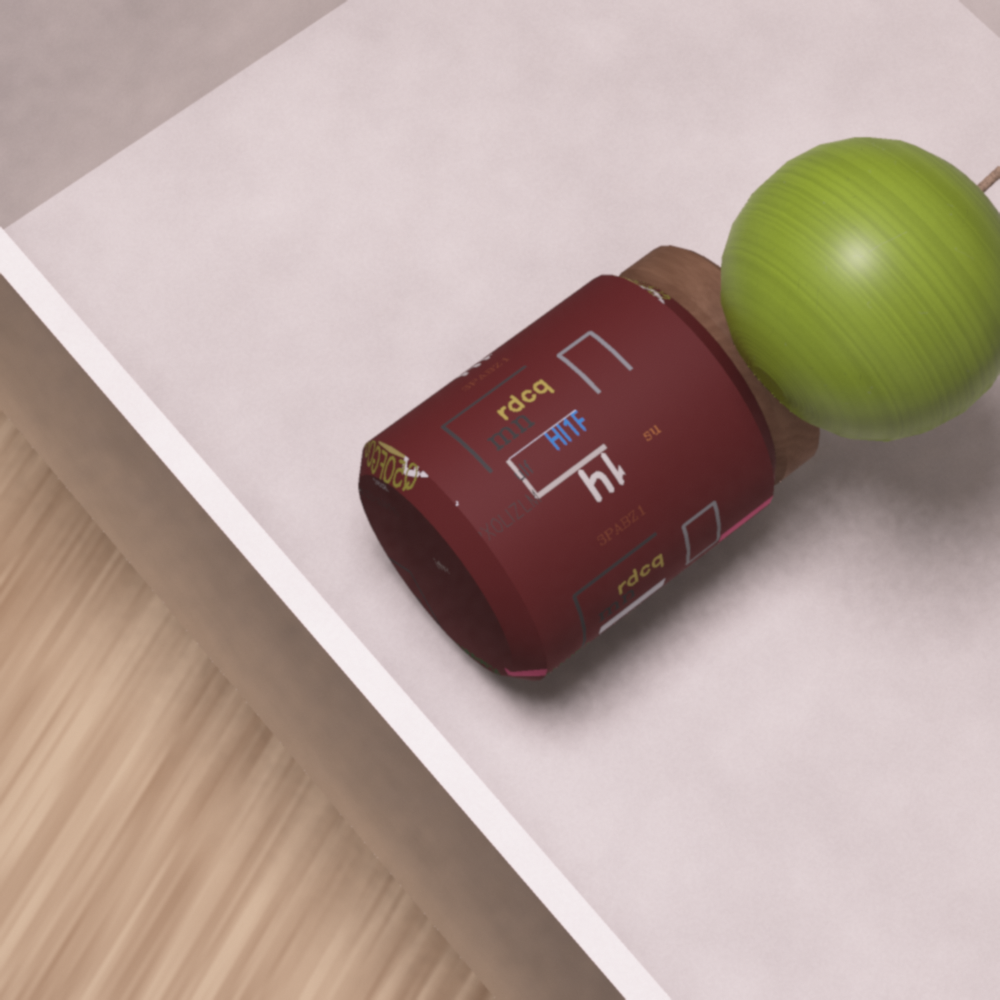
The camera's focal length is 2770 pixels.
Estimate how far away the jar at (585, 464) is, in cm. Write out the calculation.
Actual span ≈ 10.6 cm
Edge pixels: (411, 591), (739, 354)
Span in the image = √((739 − 411)² + (591 − 354)²) = 405 px
Distance = focal length × actual span ÷ span in the image = 2770 × 10.6 ÷ 405 = 72.5 cm
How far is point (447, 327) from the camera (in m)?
0.76
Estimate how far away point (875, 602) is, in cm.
72.5
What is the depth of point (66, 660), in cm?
72.4
